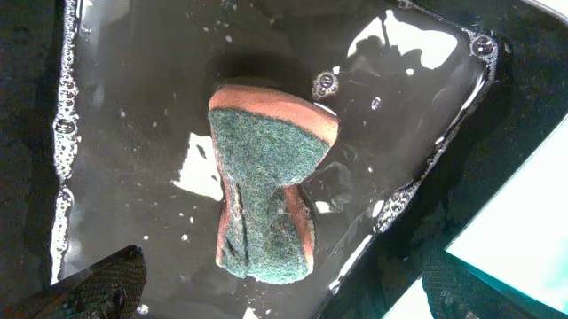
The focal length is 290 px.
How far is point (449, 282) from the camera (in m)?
0.08
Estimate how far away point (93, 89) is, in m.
0.13
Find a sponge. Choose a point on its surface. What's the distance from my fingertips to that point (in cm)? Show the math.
Where the fingertips would meet: pixel (282, 262), depth: about 9.5 cm
Sponge: pixel (265, 195), depth: about 12.6 cm
Ahead = object depth - fingertip depth = 12.6 - 9.5 = 3.1 cm
Right of the fingertips: about -0.7 cm
Down from the fingertips: about -1.9 cm
Straight-line distance = sqrt(ahead^2 + right^2 + down^2) = sqrt(3.1^2 + (-0.7)^2 + (-1.9)^2) = 3.7 cm
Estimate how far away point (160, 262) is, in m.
0.18
